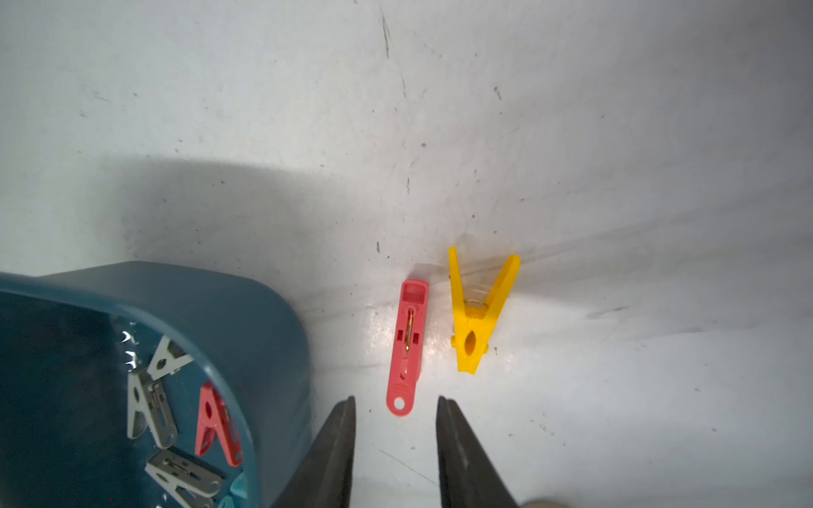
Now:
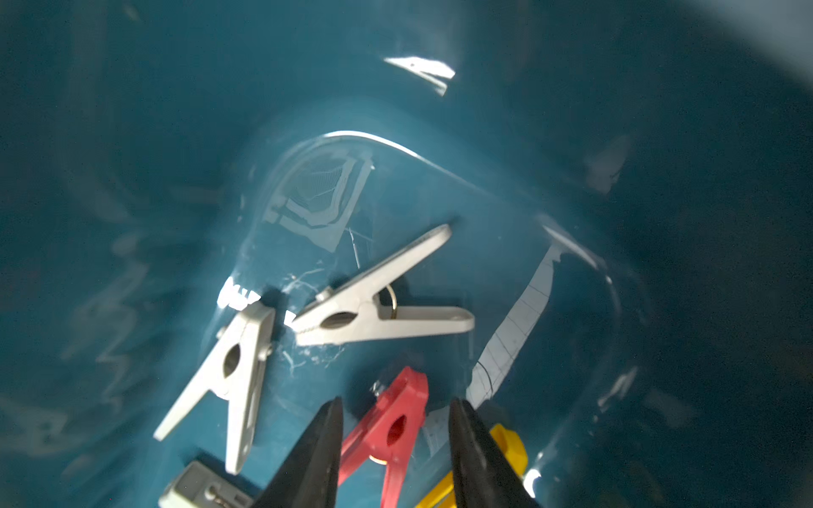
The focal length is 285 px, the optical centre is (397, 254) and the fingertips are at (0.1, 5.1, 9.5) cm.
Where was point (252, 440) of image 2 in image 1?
[176, 431]
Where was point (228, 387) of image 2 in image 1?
[141, 407]
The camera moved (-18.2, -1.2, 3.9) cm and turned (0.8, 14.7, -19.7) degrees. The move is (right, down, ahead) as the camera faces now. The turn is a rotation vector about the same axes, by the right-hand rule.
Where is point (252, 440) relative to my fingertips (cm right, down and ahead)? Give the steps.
In image 1: (176, 431)
Lens distortion: small
Corrected for the turn = (176, 431) rotated by (-0.8, -14.7, 19.7) degrees = (-50, 367)
Shift in x = -50 − 252 = -302 px
Pixels from centre = -50 − 397 = -447 px
Depth = (focal length × move right − pixels from centre × move ahead) / shift = (285 × (-18.2) − (-447) × 3.9) / (-302) = (-5187 − (-1743.3)) / (-302) = -3443.7 / (-302) = 11.4 cm
Right of the camera ≈ -5.8 cm
Down from the camera ≈ 7.0 cm
From the fingertips = (right, down, depth) − fingertips = (-5.8, 7.0, 11.4) − (0.1, 5.1, 9.5) = (-5.9, 1.9, 1.9) cm
Is that point where the fingertips would close? no
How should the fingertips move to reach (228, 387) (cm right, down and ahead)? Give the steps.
In image 1: (141, 407)
Lens distortion: small
Corrected for the turn = (141, 407) rotated by (-0.8, -14.7, 19.7) degrees = (-99, 324)
Shift in x = -99 − 228 = -327 px
Pixels from centre = -99 − 397 = -496 px
Depth = (focal length × move right − pixels from centre × move ahead) / shift = (285 × (-18.2) − (-496) × 3.9) / (-327) = (-5187 − (-1934.4)) / (-327) = -3252.6 / (-327) = 9.9 cm
Right of the camera ≈ -5.9 cm
Down from the camera ≈ 4.4 cm
From the fingertips = (right, down, depth) − fingertips = (-5.9, 4.4, 9.9) − (0.1, 5.1, 9.5) = (-6.0, -0.7, 0.4) cm
Is that point where the fingertips would close? no
